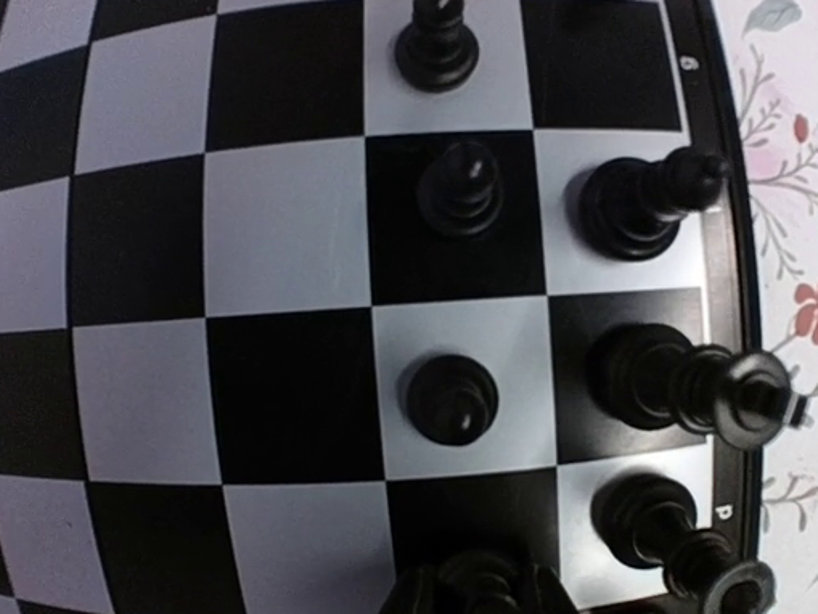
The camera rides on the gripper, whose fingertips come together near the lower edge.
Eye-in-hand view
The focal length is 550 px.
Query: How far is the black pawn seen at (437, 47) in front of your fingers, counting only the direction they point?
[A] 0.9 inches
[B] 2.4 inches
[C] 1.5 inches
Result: [C] 1.5 inches
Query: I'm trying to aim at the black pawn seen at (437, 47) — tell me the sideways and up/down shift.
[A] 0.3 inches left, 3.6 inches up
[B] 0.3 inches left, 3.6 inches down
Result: [A] 0.3 inches left, 3.6 inches up
